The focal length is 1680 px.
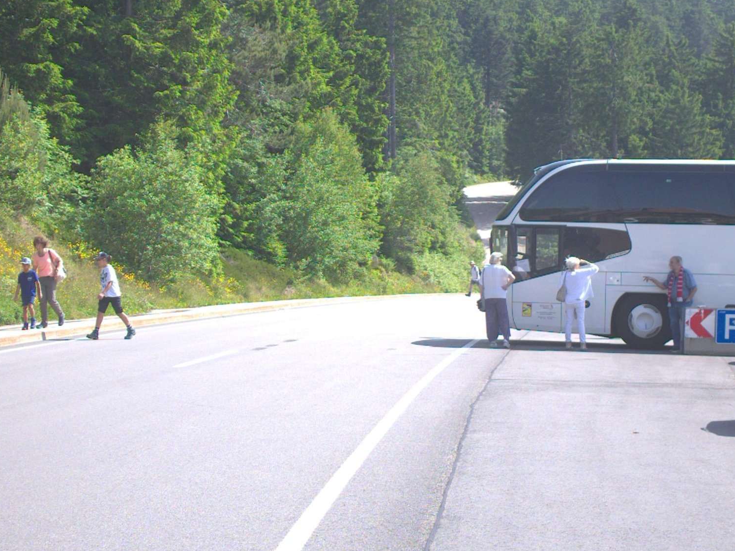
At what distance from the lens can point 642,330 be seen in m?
29.9

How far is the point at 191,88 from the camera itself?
5534cm

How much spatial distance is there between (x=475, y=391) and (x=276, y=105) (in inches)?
2150

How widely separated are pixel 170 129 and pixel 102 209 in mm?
6001

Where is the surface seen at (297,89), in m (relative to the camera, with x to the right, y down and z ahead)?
(-2.97, -7.83, 71.26)

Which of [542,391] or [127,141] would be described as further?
[127,141]

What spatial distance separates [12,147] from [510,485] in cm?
3327

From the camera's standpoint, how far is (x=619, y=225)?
3019 cm

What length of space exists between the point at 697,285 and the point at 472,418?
14441 mm

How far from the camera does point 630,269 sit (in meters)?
30.1

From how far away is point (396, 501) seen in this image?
1039 cm

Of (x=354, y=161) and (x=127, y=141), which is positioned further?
(x=354, y=161)

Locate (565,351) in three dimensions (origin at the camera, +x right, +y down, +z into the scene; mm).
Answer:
(3341, 1267, 28483)

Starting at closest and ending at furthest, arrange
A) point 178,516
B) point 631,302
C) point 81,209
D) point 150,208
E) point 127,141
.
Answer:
point 178,516 < point 631,302 < point 150,208 < point 81,209 < point 127,141

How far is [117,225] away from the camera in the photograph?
5477 cm

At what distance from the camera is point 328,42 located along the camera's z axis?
256 ft

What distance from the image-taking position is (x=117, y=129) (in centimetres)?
5589

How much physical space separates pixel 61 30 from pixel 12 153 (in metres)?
12.3

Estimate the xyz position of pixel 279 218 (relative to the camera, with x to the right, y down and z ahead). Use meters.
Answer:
(-3.48, -2.23, 66.48)

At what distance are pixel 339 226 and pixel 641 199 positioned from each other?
39804mm

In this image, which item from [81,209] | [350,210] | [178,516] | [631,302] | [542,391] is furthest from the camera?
[350,210]

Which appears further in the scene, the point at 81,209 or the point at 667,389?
the point at 81,209

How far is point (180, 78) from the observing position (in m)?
55.7
